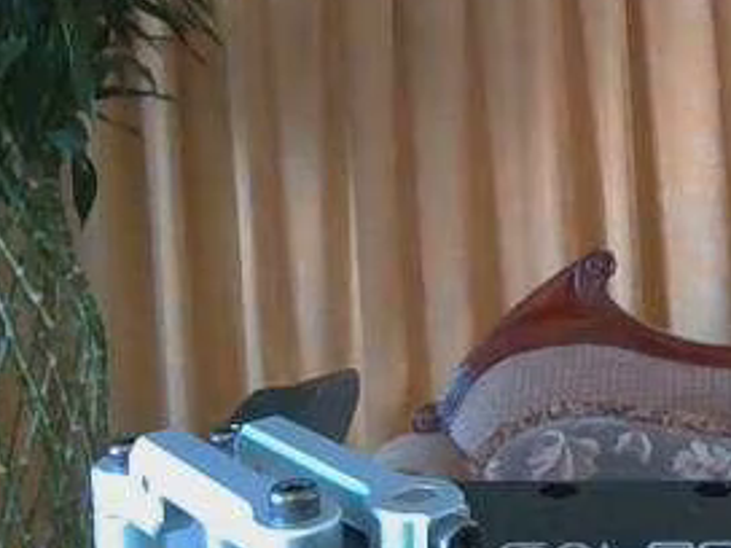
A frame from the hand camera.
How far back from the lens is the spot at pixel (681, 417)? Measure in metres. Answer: ~1.643 m.
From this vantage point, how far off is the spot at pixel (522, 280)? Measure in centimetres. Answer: ~241.2 cm.
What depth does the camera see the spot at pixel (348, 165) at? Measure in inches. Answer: ~98.8 in.
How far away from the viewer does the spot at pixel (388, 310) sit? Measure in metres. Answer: ~2.529 m.
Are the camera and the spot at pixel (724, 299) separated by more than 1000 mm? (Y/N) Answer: Y.
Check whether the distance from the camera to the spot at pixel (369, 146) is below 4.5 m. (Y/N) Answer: Y.
